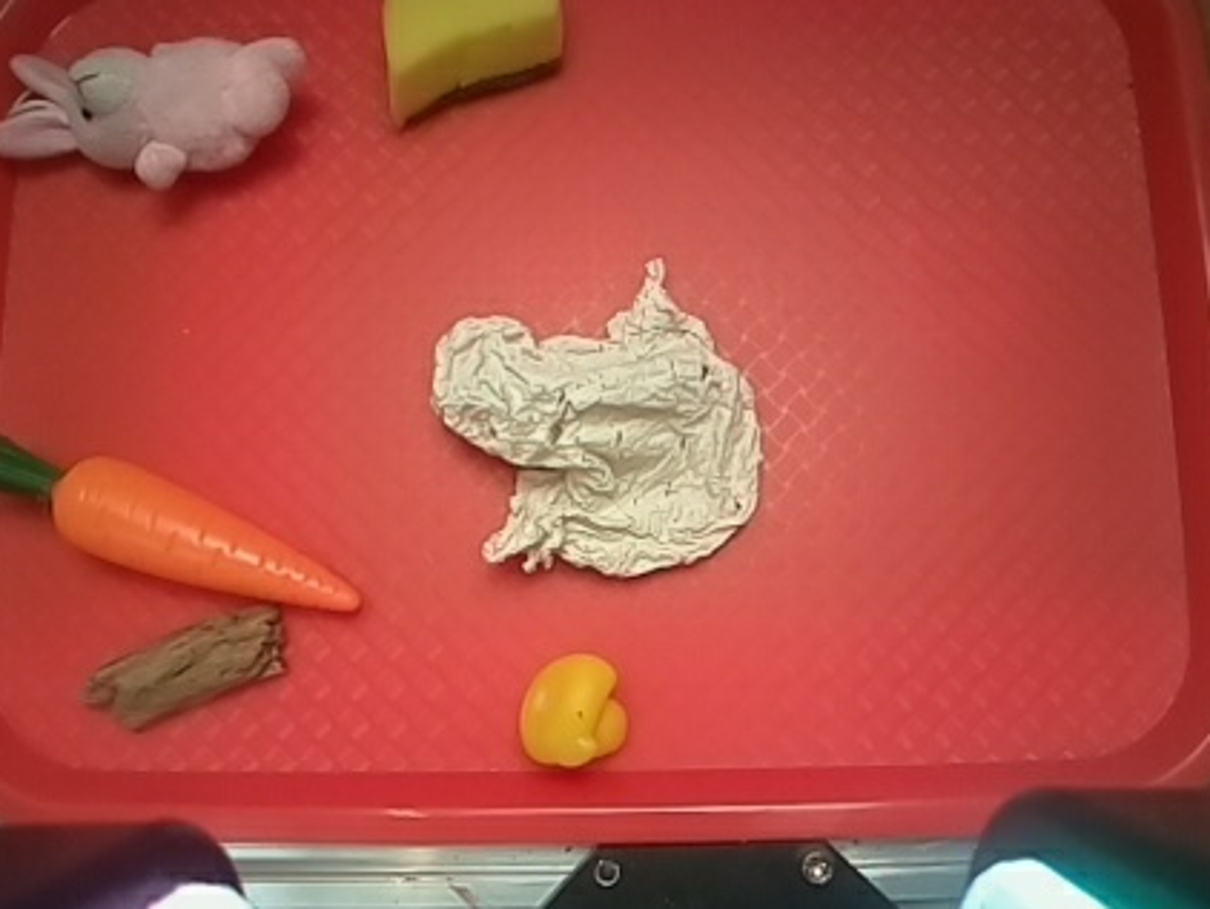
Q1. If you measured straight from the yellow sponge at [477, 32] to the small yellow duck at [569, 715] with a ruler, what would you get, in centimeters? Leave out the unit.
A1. 21

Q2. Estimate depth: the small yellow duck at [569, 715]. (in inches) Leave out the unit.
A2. 10

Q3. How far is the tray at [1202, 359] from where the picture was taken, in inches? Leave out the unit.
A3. 11

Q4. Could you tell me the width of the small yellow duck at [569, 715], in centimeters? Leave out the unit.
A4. 3

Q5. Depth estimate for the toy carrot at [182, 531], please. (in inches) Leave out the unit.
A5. 11

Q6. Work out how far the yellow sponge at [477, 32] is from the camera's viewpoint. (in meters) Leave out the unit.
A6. 0.28

